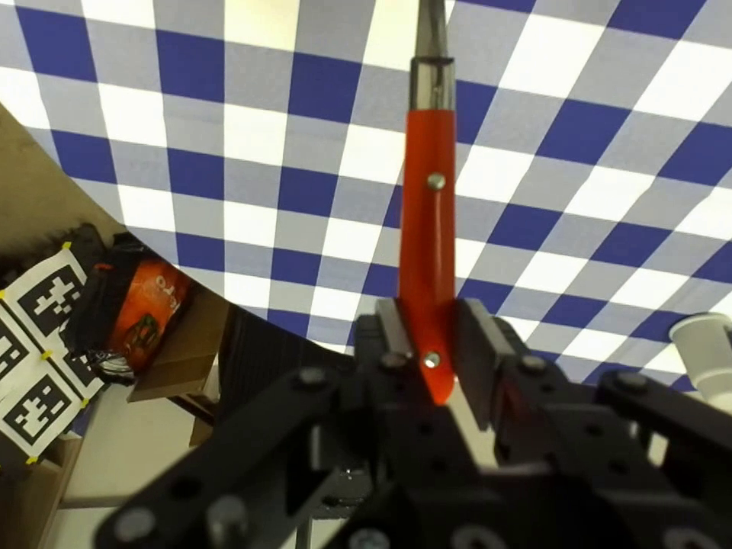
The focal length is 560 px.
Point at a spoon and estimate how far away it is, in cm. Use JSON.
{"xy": [430, 206], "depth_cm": 16.0}
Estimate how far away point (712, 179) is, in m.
0.363
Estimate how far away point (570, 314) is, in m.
0.488
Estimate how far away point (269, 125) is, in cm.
37.0
